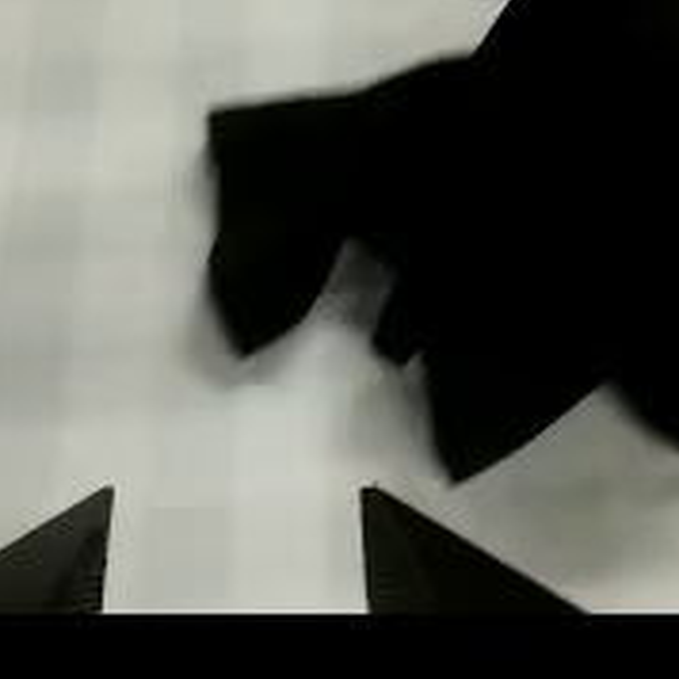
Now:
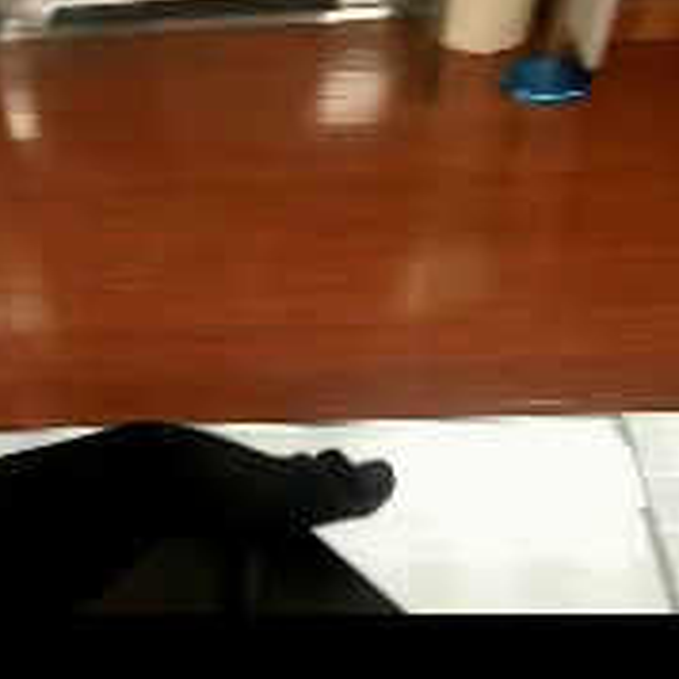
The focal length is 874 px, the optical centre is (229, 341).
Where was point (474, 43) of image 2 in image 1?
out of view
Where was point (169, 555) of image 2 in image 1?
on the gripper
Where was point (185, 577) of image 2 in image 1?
on the gripper
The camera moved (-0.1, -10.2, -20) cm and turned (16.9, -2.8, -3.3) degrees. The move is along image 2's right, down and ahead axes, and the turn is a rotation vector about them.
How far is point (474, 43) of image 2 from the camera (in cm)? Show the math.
Match in image 1: out of view, so can't triangulate
Estimated depth ≈ 84.2 cm
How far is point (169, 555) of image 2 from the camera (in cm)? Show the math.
Match in image 1: it moves with the camera, so can't triangulate
Estimated depth ≈ 15.2 cm
